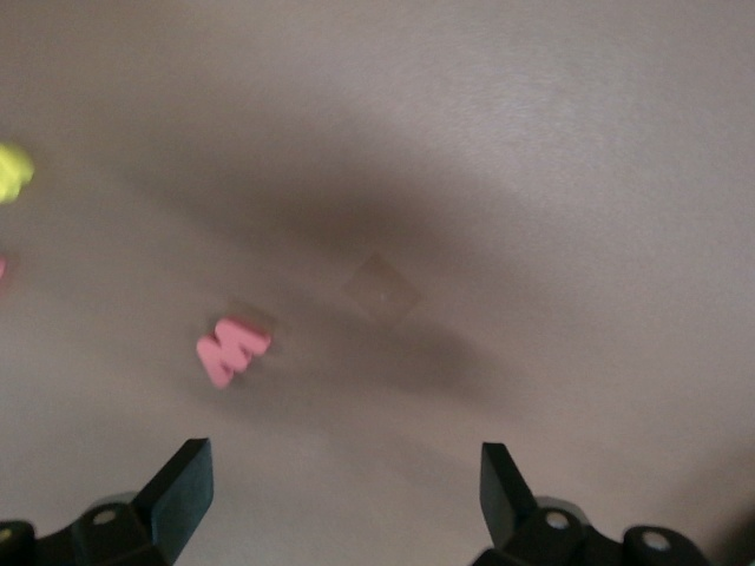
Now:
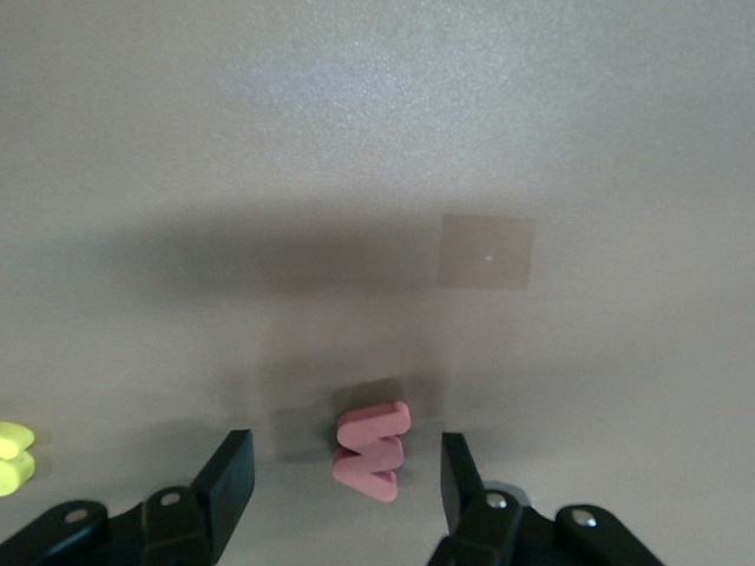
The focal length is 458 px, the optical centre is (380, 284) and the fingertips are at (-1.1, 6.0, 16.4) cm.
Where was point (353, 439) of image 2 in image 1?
[223, 334]
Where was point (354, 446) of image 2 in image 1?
[221, 338]
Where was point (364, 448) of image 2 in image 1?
[225, 344]
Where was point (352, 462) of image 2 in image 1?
[212, 347]
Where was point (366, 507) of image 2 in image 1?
[201, 380]
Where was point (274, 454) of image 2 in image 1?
[177, 309]
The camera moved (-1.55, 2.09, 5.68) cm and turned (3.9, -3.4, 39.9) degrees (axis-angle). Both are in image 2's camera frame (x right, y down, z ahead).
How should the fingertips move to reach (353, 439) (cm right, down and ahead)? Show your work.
Match in image 1: (223, 334)
Lens distortion: small
With the camera's turn undone = (223, 334) rotated by (-3.9, 3.4, -39.9) degrees = (327, 443)
Parallax in x = 327 - 353 = -26 px
Pixels from centre = 327 - 380 = -53 px
Depth = (focal length * move right - pixels from centre * move ahead) / parallax = (458 * (-1.55) - (-53) * 5.68) / (-26) = (-709.9 - (-301.04)) / (-26) = -408.86 / (-26) = 15.7 cm
Right of the camera = (x - centre x) * depth / focal length = (353 - 380) * 15.7 / 458 = -0.9 cm
Down from the camera = (y - centre y) * depth / focal length = (439 - 284) * 15.7 / 458 = 5.3 cm
Offset = (right, down, depth) - fingertips = (-0.9, 5.3, 15.7) - (-1.1, 6.0, 16.4) = (0.2, -0.7, -0.7) cm
Between the fingers? yes
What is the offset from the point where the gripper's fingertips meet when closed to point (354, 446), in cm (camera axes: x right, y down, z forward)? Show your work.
Match in image 1: (221, 338)
Lens distortion: small
With the camera's turn undone = (221, 338) rotated by (-3.9, 3.4, -39.9) degrees = (328, 447)
Parallax in x = 328 - 354 = -26 px
Pixels from centre = 328 - 380 = -52 px
Depth = (focal length * move right - pixels from centre * move ahead) / parallax = (458 * (-1.55) - (-52) * 5.68) / (-26) = (-709.9 - (-295.36)) / (-26) = -414.54 / (-26) = 15.9 cm
Right of the camera = (x - centre x) * depth / focal length = (354 - 380) * 15.9 / 458 = -0.9 cm
Down from the camera = (y - centre y) * depth / focal length = (446 - 284) * 15.9 / 458 = 5.6 cm
Offset = (right, down, depth) - fingertips = (-0.9, 5.6, 15.9) - (-1.1, 6.0, 16.4) = (0.2, -0.4, -0.5) cm
Between the fingers? yes
